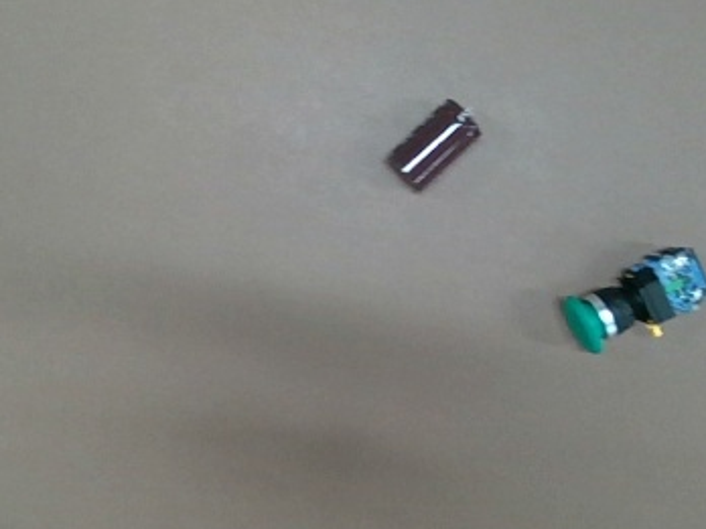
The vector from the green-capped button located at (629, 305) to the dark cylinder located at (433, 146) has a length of 0.149 metres.
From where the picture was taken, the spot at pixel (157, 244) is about 0.496 metres away.
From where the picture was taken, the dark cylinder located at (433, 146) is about 0.461 metres away.
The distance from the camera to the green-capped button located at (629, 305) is 0.471 metres.
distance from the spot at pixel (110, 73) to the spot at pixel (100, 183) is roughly 0.069 metres
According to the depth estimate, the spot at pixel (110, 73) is 0.488 metres from the camera.
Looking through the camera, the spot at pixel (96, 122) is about 0.490 metres away.
